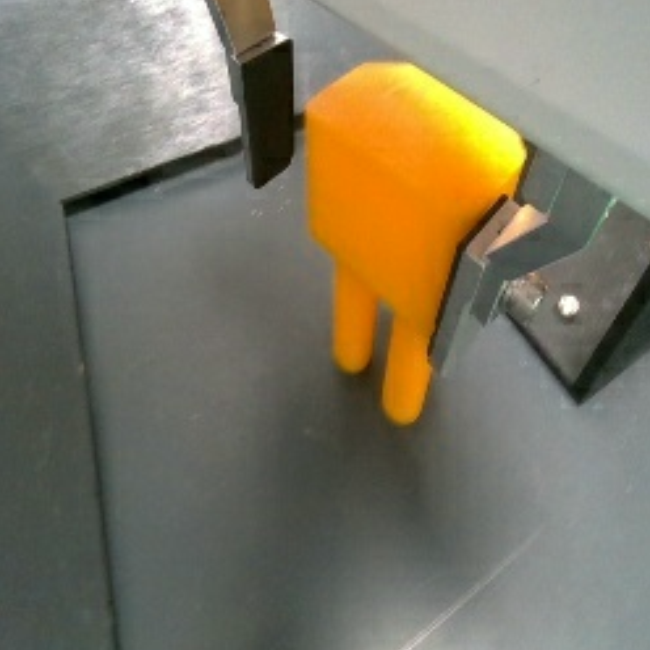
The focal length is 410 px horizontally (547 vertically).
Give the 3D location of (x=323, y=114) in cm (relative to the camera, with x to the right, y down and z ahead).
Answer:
(0.0, -5.0, 12.9)

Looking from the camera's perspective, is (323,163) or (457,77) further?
(323,163)

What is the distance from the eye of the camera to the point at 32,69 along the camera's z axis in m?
0.24

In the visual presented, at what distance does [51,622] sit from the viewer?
0.425 ft

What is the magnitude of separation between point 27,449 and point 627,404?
26.1cm

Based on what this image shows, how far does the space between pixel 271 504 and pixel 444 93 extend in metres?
0.13

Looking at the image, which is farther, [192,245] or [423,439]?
[192,245]

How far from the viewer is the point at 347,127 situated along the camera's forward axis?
125mm

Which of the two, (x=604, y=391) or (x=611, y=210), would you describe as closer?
(x=604, y=391)

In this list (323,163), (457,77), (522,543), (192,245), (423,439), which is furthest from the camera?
(192,245)

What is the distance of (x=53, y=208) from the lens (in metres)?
0.24

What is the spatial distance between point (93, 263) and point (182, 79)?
0.11m

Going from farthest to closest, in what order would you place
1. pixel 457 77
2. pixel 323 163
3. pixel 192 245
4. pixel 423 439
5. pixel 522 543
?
pixel 192 245 > pixel 423 439 > pixel 522 543 > pixel 323 163 > pixel 457 77

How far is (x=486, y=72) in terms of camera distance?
6.7cm

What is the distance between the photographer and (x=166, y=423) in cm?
18.8

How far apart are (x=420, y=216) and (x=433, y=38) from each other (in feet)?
0.15

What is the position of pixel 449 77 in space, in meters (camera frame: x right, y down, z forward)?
(0.022, -0.033, 0.072)

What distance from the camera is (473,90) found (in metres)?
0.07

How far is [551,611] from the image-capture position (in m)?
0.15

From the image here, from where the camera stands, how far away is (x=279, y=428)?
0.19 metres

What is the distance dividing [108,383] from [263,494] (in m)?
0.09

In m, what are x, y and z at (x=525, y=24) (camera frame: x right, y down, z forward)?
(0.030, -0.034, 0.062)
